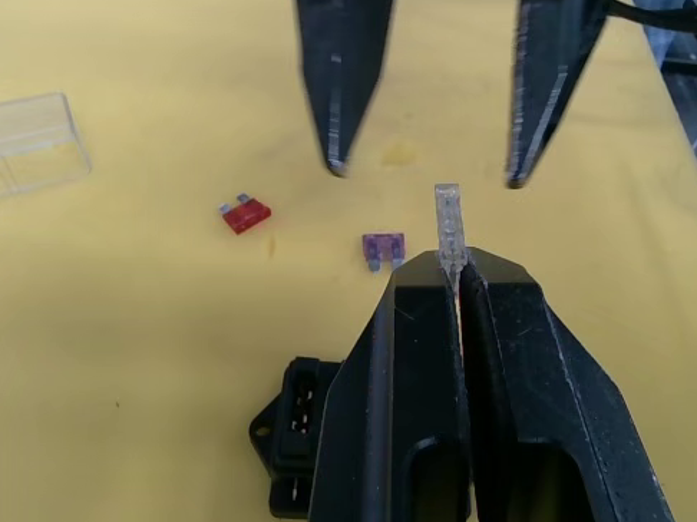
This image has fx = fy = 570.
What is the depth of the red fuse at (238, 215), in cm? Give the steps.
True size ~ 1.6 cm
Endpoints: (227, 223), (258, 202)
Size in the image = sqrt((258 - 227)**2 + (223 - 202)**2) = 37 px
Distance = focal length * true size / size in the image = 570 * 1.6 / 37 = 24.6 cm
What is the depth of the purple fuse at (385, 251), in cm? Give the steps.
True size ~ 1.8 cm
Endpoints: (364, 253), (405, 250)
Size in the image = sqrt((405 - 364)**2 + (253 - 250)**2) = 41 px
Distance = focal length * true size / size in the image = 570 * 1.8 / 41 = 25.0 cm
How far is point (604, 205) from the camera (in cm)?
27.6
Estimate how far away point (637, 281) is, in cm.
24.8
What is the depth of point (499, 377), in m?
0.06
